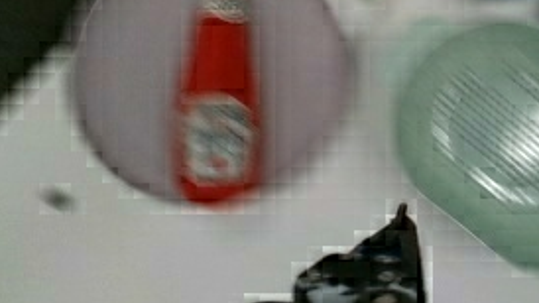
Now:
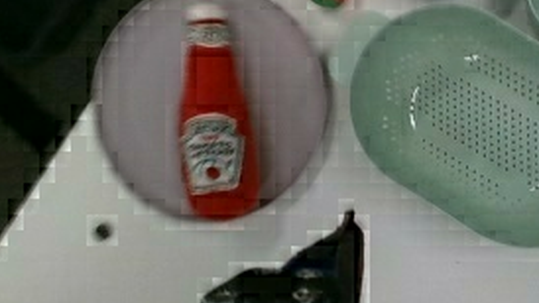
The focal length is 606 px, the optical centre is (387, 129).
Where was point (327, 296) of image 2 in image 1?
on the gripper
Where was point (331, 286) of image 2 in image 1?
on the gripper
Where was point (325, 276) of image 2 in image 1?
on the gripper
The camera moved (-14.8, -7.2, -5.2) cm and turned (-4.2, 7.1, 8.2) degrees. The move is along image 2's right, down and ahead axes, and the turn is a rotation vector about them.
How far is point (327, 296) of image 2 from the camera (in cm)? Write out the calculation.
Match in image 1: it moves with the camera, so can't triangulate
Estimated depth ≈ 11.2 cm
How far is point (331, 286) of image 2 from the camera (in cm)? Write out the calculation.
Match in image 1: it moves with the camera, so can't triangulate
Estimated depth ≈ 11.5 cm
